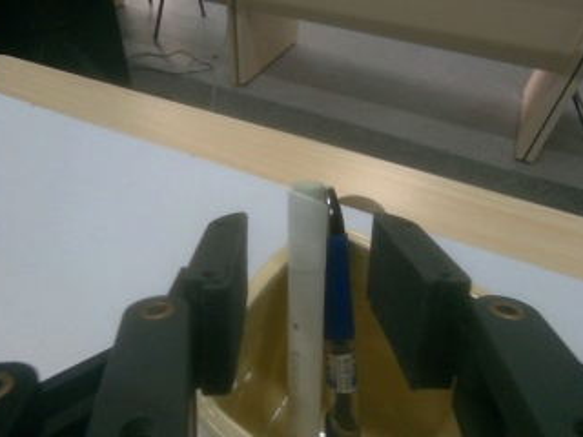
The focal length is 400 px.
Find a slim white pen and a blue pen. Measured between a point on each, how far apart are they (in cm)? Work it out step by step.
Slim white pen: at (308, 208), depth ≈ 9.9 cm
Blue pen: at (337, 301), depth ≈ 12.6 cm
Gap across the image ≈ 3.1 cm
Depth gap = 12.6 - 9.9 = 2.7 cm
Total distance = sqrt(gap across the image^2 + depth gap^2) = sqrt(3.1^2 + 2.7^2) = 4.1 cm
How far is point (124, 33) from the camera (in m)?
2.117
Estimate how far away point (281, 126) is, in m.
1.563
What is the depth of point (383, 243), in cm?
9.5
